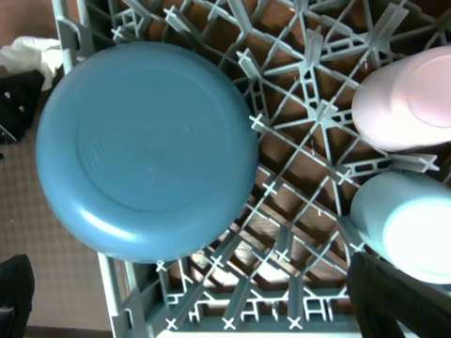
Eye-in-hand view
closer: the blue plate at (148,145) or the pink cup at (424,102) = pink cup
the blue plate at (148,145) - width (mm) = 180
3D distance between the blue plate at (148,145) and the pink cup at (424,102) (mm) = 187
